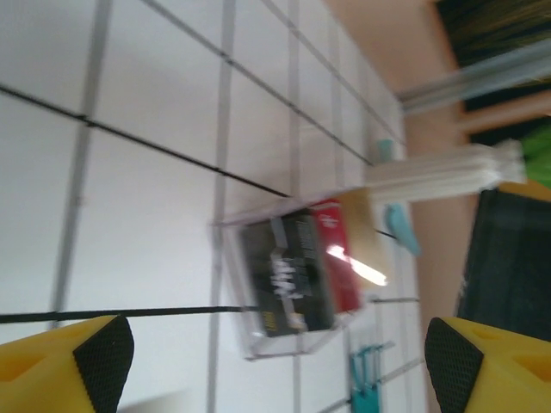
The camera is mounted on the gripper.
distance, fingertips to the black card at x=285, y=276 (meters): 0.151
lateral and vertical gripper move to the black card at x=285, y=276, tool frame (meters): right by 0.006 / down by 0.080
